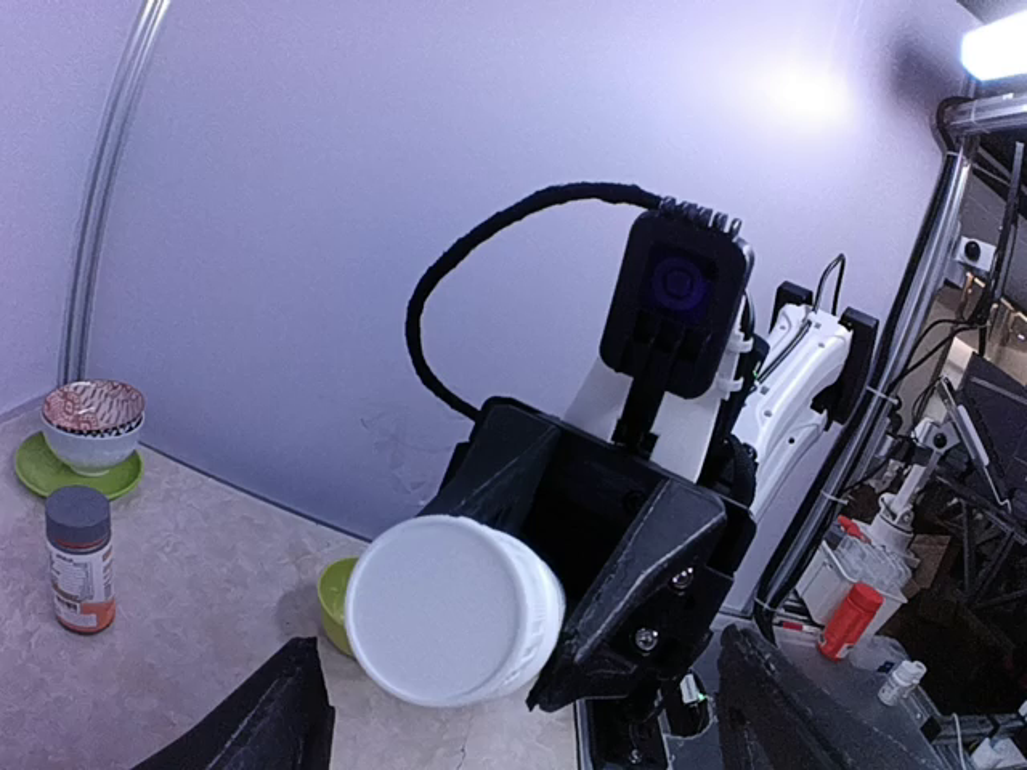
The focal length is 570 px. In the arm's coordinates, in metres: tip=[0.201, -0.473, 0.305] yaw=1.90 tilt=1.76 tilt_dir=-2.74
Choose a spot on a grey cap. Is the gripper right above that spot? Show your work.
Grey cap: pixel (76, 509)
Where the gripper would land: (522, 666)
Gap right in the image: about -0.262 m
Gap up in the image: about 0.196 m
Image right, in the arm's axes = (cos(yaw), sin(yaw)) = (cos(1.90), sin(1.90)) = (-0.323, 0.946)
Image up, in the arm's axes = (-sin(yaw), cos(yaw)) = (-0.946, -0.323)
Move = gap right * image right + gap up * image up = -0.262 * (-0.323, 0.946) + 0.196 * (-0.946, -0.323) = (-0.101, -0.311) m
Target = tip + move = (0.201, -0.473) + (-0.101, -0.311) = (0.100, -0.784) m
Distance to move = sqrt((-0.101)^2 + (-0.311)^2) = 0.327 m
Lined up (within 0.02 m)? 0.327 >= 0.02, so no
